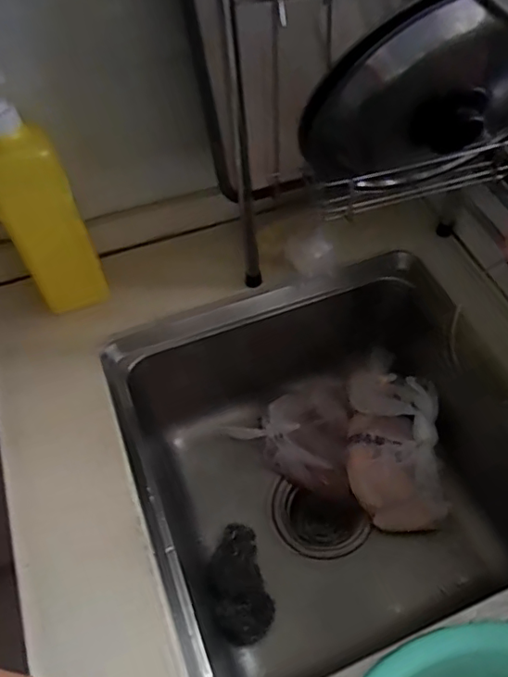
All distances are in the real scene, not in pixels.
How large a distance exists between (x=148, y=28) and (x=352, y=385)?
0.522m

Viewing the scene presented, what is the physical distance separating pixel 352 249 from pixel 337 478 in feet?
1.012

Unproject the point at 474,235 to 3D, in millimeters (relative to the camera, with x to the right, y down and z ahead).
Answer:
(289, -134, 719)

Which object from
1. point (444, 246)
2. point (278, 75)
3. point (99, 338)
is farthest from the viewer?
point (444, 246)

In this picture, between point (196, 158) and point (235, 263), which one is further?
point (196, 158)

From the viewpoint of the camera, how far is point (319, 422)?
790 mm

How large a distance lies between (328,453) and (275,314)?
21.2 centimetres

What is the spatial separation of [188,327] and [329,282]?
0.623ft

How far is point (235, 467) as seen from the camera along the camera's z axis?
0.783 m

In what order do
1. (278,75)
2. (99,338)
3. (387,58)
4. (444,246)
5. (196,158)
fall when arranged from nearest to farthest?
(387,58) < (278,75) < (99,338) < (444,246) < (196,158)

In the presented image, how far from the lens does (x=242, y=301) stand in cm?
69.9

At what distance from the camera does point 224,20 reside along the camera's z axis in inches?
18.15

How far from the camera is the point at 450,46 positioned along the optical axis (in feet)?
1.349

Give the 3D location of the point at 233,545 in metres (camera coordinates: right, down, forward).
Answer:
(-0.025, 0.259, 0.694)

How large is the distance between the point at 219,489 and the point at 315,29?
571 millimetres

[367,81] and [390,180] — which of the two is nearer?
[367,81]

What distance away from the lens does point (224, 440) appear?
0.783m

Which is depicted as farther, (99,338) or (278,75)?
(99,338)

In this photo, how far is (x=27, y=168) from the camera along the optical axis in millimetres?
530

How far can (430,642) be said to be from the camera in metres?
0.473

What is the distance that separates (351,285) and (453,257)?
0.477 ft

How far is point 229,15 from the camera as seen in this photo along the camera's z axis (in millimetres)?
457

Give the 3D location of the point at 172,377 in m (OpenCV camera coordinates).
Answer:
(-0.101, 0.050, 0.721)
